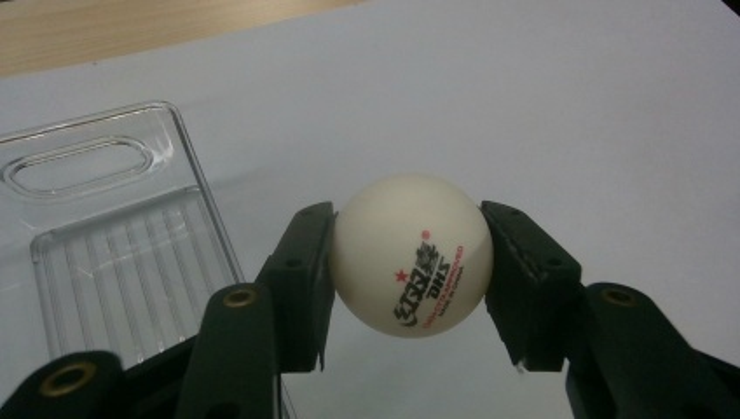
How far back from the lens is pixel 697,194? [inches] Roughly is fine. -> Approx. 12 inches.
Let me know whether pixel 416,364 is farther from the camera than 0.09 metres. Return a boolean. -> True
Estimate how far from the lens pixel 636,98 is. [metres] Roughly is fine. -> Approx. 0.33 metres.
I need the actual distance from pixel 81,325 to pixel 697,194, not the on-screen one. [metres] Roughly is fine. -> Approx. 0.42 metres.
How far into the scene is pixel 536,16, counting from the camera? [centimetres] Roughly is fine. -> Approx. 35 centimetres.
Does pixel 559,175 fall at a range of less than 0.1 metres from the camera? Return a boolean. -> False
